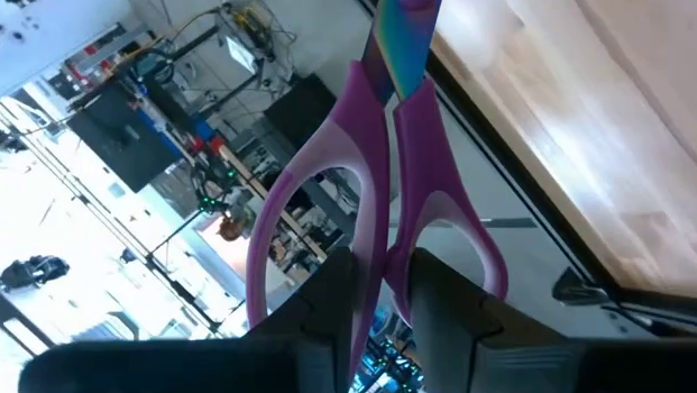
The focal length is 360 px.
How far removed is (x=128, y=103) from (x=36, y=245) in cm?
203.8

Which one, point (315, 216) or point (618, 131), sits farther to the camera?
point (315, 216)

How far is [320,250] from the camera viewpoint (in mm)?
3493

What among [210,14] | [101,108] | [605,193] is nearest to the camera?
[605,193]

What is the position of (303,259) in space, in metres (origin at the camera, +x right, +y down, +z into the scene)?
(-0.432, 0.611, 3.499)

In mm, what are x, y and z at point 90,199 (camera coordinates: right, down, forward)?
(-2745, 30, 3826)

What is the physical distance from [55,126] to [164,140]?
1851mm

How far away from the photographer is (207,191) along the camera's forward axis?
11.429ft

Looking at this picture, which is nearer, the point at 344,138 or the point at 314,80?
the point at 344,138

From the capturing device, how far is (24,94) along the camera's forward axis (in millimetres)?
3961

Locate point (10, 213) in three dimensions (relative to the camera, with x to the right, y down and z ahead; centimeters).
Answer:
(-344.8, 17.8, 366.4)

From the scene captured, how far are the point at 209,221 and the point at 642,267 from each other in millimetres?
3631

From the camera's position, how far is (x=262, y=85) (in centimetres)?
347.5

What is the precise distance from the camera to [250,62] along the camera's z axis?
335.6 centimetres

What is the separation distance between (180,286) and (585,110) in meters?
4.21

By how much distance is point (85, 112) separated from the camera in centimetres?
285.8

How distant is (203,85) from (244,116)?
543 mm

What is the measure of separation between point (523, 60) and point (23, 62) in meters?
5.35

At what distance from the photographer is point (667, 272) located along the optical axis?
32.0cm

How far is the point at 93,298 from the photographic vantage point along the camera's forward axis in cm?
380.3

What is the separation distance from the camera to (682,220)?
0.28 m

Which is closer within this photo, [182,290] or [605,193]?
[605,193]

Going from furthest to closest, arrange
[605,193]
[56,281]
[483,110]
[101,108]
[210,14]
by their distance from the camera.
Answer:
1. [56,281]
2. [210,14]
3. [101,108]
4. [483,110]
5. [605,193]
